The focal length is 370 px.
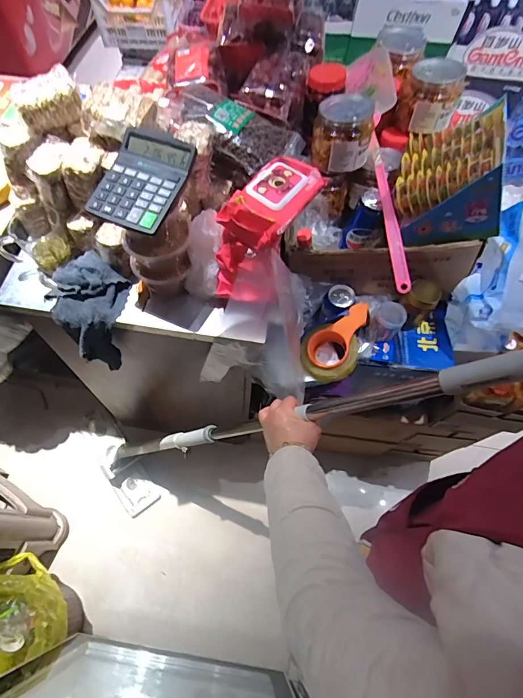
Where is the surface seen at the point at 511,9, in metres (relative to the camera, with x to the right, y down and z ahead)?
(0.841, -1.142, 1.407)

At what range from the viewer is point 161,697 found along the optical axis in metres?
0.896

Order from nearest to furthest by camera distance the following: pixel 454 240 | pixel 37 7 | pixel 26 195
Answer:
pixel 26 195, pixel 454 240, pixel 37 7

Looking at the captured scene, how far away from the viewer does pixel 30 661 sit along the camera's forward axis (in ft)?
2.444

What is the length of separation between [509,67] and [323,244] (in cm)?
142.8

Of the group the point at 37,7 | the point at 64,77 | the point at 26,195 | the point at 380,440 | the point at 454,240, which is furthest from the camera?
the point at 37,7

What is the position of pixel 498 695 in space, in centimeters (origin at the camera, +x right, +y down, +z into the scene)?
(8.3, 12.1, 13.2)

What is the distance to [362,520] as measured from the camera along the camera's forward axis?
1.254 meters

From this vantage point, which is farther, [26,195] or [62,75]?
[26,195]

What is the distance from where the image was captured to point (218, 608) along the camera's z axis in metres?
1.081

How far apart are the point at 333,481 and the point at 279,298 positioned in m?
0.870

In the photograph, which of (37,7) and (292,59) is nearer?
(292,59)

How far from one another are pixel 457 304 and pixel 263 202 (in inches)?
18.29

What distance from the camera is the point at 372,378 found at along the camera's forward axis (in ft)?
2.698

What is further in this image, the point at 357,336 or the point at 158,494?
the point at 158,494

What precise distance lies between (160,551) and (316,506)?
0.927 metres

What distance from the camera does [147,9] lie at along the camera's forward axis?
5.370ft

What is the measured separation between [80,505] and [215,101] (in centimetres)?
120.7

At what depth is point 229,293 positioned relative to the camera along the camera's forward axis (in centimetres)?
64.0

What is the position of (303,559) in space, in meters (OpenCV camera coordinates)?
(0.042, 0.216, 0.376)

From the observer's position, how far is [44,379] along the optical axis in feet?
4.578

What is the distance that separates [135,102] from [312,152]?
1.190 ft

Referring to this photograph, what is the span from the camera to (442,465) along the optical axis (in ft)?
4.401
